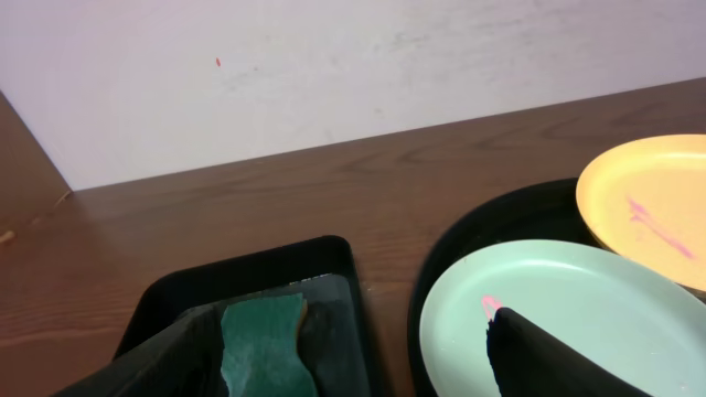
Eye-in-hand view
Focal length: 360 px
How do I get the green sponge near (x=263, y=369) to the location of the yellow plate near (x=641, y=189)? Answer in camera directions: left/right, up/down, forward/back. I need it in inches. 13.1 inches right, 4.9 inches up, 3.7 inches forward
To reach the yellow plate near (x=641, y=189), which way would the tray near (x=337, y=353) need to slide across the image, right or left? right
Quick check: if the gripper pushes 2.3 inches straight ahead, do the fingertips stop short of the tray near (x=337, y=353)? yep
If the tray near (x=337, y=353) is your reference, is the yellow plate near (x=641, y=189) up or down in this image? up
